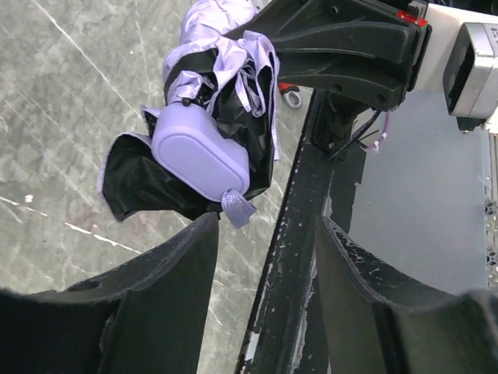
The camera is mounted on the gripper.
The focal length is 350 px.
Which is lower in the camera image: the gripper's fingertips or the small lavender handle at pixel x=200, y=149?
the gripper's fingertips
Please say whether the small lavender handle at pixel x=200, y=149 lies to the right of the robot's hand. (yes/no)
no
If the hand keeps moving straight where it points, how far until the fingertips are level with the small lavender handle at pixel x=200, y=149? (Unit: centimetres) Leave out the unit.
3.0
